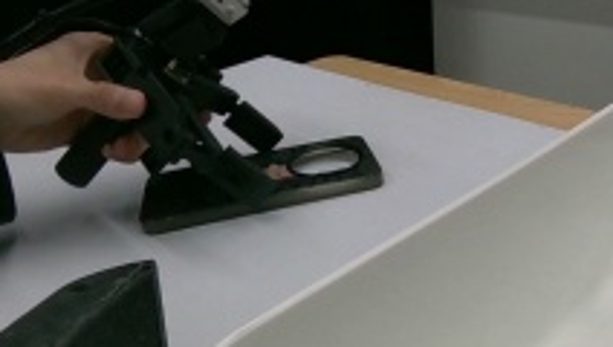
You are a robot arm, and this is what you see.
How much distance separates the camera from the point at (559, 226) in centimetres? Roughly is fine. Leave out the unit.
25
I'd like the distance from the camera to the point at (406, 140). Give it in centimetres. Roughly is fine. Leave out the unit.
50
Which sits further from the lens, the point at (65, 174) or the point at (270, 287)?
point at (65, 174)
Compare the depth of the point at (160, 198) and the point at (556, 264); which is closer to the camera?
point at (556, 264)
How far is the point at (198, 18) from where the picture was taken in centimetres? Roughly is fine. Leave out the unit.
41
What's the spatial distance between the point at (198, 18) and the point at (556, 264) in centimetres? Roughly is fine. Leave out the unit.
26
